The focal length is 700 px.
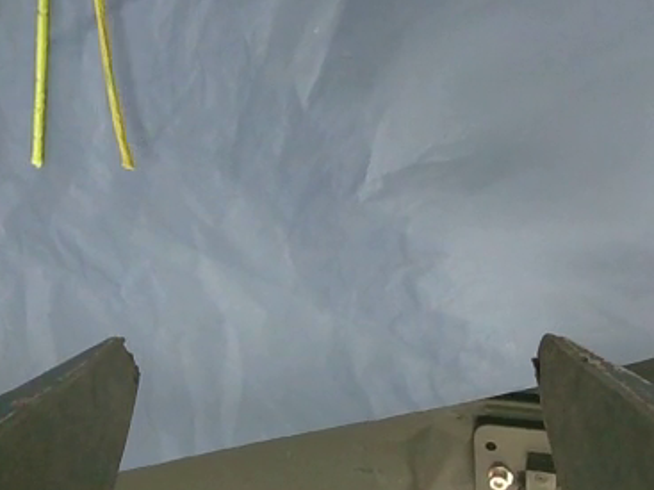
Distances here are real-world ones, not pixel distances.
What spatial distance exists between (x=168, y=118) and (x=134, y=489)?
28.3 cm

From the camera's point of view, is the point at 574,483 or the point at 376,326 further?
the point at 376,326

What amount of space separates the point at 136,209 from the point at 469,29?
0.707 feet

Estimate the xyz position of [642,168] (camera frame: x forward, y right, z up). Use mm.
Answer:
(305, 140, 34)

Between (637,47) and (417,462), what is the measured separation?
10.08 inches

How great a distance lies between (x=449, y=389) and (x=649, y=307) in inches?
4.42

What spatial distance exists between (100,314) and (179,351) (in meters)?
0.059

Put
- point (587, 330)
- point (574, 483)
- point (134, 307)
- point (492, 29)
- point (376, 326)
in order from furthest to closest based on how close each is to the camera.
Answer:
point (134, 307) > point (376, 326) > point (587, 330) > point (492, 29) > point (574, 483)

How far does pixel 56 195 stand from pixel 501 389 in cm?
28.6

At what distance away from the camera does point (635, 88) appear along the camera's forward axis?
294 mm

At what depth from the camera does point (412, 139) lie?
335mm

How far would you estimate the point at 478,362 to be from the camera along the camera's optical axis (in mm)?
367

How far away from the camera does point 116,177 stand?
15.99 inches

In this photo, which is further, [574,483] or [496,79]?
[496,79]

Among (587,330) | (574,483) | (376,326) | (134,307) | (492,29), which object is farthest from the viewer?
(134,307)

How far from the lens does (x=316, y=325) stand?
0.395 m

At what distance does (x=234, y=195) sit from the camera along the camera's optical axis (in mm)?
383

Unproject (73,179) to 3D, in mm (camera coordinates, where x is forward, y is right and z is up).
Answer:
(418, -150, 39)

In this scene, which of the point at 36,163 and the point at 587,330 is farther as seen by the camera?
the point at 36,163

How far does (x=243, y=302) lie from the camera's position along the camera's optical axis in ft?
1.338

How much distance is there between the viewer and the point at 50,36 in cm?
38.6

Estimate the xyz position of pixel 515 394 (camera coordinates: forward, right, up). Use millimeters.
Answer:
(377, 104, -82)

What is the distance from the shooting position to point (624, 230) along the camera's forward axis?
1.041 ft
